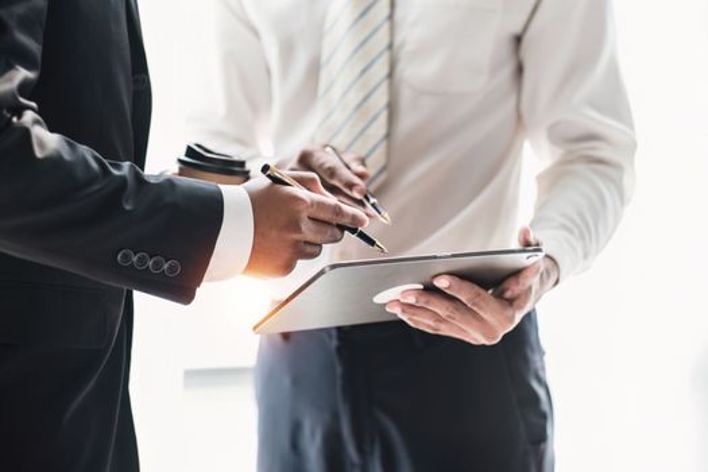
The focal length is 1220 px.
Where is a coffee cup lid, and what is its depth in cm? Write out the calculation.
Position in the image: (212, 161)
Edge pixels: (180, 157), (248, 171)
Apparent size = √((248 - 180)² + (171 - 157)²) = 69 px
Real size ≈ 8.0 cm
Distance = focal length × real size / apparent size = 1220 × 8.0 / 69 = 141.4 cm
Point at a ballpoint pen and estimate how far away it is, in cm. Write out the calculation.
Position in the image: (296, 184)
Edge pixels: (263, 166), (387, 252)
Apparent size = √((387 - 263)² + (252 - 166)²) = 151 px
Real size ≈ 14.7 cm
Distance = focal length × real size / apparent size = 1220 × 14.7 / 151 = 118.8 cm
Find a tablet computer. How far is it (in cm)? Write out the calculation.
Position in the image: (383, 286)
Edge pixels: (254, 327), (540, 248)
Apparent size = √((540 - 254)² + (327 - 248)²) = 297 px
Real size ≈ 30.2 cm
Distance = focal length × real size / apparent size = 1220 × 30.2 / 297 = 124.1 cm
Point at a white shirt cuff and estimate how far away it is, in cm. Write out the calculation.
Position in the image: (232, 236)
Edge pixels: (224, 279), (242, 188)
Apparent size = √((242 - 224)² + (279 - 188)²) = 93 px
Real size ≈ 8.8 cm
Distance = focal length × real size / apparent size = 1220 × 8.8 / 93 = 115.4 cm
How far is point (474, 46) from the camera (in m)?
1.529
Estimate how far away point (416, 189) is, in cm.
154.2
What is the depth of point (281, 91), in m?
1.626
